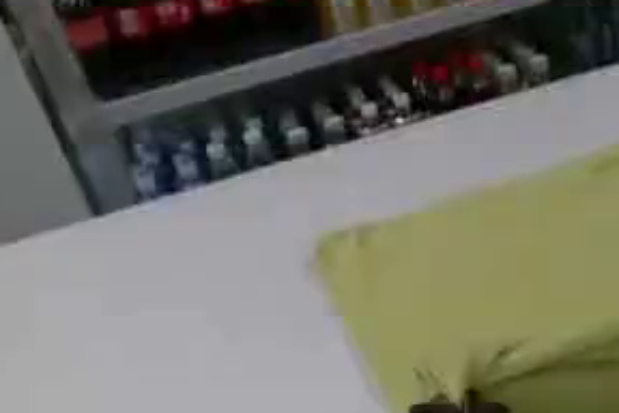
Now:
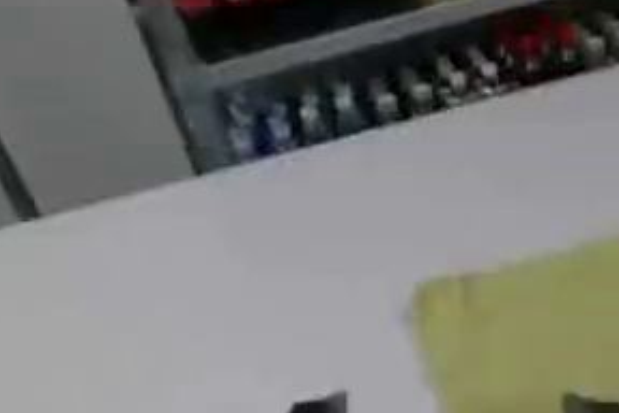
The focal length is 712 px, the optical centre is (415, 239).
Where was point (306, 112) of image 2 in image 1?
[213, 148]
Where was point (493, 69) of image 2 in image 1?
[405, 99]
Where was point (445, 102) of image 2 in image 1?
[357, 132]
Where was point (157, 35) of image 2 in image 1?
[47, 72]
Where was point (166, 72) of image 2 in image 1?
[58, 111]
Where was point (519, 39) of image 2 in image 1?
[432, 69]
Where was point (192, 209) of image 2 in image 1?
[61, 261]
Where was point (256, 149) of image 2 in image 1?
[161, 188]
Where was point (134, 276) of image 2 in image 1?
out of view
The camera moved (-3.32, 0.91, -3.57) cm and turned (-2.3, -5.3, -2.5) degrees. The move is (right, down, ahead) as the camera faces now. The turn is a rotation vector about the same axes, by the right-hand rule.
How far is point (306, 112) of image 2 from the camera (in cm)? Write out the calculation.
Match in image 1: (213, 148)
Lens distortion: small
Without the rotation = (213, 148) rotated by (2.3, 5.3, 2.5) degrees = (286, 114)
Shift in x = 286 - 306 = -20 px
Pixels from centre = 286 - 415 = -129 px
Depth = (focal length · move right - pixels from centre · move ahead) / shift = (712 · (-3.32) - (-129) · (-3.57)) / (-20) = (-2363.84 - 460.53) / (-20) = -2824.37 / (-20) = 141.2 cm
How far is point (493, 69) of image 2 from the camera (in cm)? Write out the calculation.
Match in image 1: (405, 99)
Lens distortion: small
Without the rotation = (405, 99) rotated by (2.3, 5.3, 2.5) degrees = (478, 70)
Shift in x = 478 - 493 = -15 px
Pixels from centre = 478 - 415 = 63 px
Depth = (focal length · move right - pixels from centre · move ahead) / shift = (712 · (-3.32) - 63 · (-3.57)) / (-15) = (-2363.84 - (-224.91)) / (-15) = -2138.93 / (-15) = 142.6 cm
